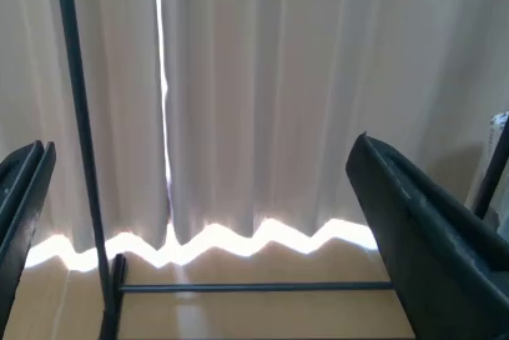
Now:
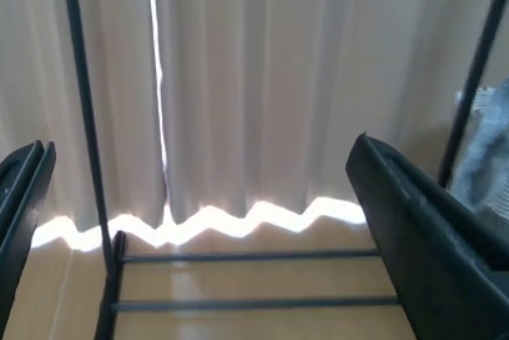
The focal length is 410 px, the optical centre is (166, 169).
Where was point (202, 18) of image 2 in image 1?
[213, 25]
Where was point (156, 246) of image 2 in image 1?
[158, 267]
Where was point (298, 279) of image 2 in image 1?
[312, 311]
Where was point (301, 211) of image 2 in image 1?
[312, 233]
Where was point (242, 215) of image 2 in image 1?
[249, 234]
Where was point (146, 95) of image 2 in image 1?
[149, 108]
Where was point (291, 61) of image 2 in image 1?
[309, 74]
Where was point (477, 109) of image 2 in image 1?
out of view
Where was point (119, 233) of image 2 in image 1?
[118, 256]
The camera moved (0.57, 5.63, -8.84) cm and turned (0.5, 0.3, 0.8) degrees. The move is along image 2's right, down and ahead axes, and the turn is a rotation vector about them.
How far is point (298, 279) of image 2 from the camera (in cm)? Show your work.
Match in image 1: (312, 311)
Lens distortion: small
With the camera's turn undone = (312, 311) rotated by (-0.5, -0.3, -0.8) degrees = (312, 313)
Parallax in y = 313 - 279 = 34 px
Pixels from centre = 313 - 169 = 144 px
Depth = (focal length × move down - pixels from centre × move ahead) / parallax = (410 × 5.63 - 144 × (-8.84)) / 34 = (2308.3 - (-1272.96)) / 34 = 3581.26 / 34 = 105.3 cm
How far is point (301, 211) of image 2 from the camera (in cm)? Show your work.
Match in image 1: (312, 233)
Lens distortion: small
With the camera's turn undone = (312, 233) rotated by (-0.5, -0.3, -0.8) degrees = (311, 235)
Parallax in y = 235 - 211 = 24 px
Pixels from centre = 235 - 169 = 66 px
Depth = (focal length × move down - pixels from centre × move ahead) / parallax = (410 × 5.63 - 66 × (-8.84)) / 24 = (2308.3 - (-583.44)) / 24 = 2891.74 / 24 = 120.5 cm
